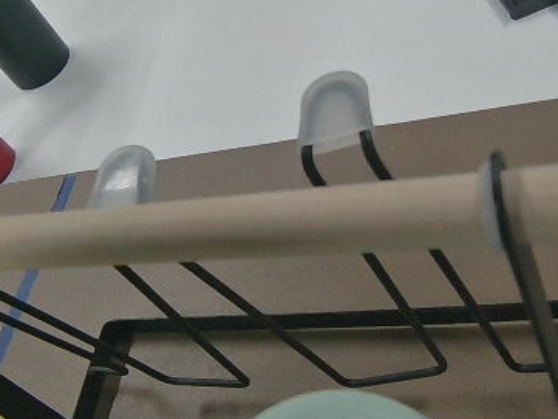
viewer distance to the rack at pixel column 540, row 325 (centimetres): 16.8
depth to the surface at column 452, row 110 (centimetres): 53.1
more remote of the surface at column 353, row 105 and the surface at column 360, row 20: surface at column 360, row 20
